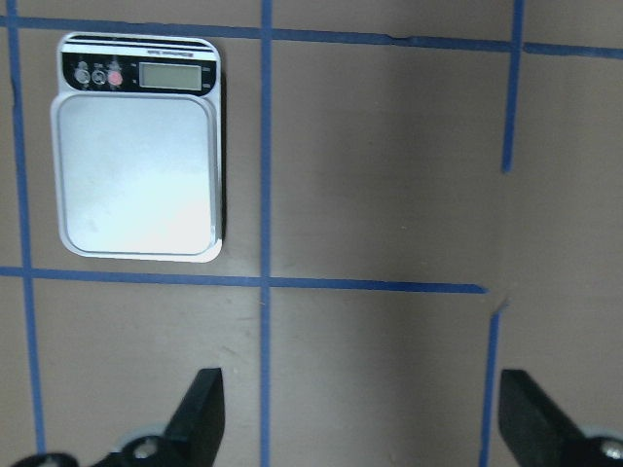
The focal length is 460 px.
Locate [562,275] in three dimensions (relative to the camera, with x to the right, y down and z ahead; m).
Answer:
(0.248, 0.045, 0.464)

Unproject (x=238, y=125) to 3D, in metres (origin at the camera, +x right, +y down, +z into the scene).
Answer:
(-0.077, -0.101, 0.431)

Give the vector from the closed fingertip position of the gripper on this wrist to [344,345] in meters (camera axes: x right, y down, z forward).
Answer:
(0.014, 0.078, 0.309)

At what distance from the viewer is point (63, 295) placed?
451 millimetres

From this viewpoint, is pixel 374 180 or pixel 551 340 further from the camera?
pixel 551 340

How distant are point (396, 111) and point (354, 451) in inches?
14.04

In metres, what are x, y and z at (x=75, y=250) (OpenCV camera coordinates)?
(-0.231, 0.017, 0.430)

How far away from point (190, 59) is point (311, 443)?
40.1 cm

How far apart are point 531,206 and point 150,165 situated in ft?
1.211

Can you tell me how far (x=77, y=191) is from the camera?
422mm

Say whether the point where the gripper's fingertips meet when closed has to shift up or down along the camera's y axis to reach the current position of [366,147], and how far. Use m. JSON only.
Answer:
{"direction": "up", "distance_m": 0.120}

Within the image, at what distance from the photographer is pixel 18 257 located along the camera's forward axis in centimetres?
44.5

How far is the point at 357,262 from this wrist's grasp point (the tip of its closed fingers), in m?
0.296

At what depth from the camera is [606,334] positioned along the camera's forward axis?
476 millimetres

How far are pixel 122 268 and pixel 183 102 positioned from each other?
173mm

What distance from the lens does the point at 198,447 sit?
11.3 cm

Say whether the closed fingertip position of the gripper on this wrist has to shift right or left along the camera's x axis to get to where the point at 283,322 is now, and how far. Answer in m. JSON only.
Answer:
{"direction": "left", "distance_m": 0.048}

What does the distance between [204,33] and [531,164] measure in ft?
1.095

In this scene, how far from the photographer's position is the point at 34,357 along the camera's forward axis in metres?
0.460

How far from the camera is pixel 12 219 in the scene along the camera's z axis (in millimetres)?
439

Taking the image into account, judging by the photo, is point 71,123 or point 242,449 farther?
point 242,449

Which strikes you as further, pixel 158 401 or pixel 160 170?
pixel 158 401

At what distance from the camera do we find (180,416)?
11.1 cm

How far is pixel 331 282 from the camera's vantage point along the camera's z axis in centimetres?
45.6

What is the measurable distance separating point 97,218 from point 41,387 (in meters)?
0.193
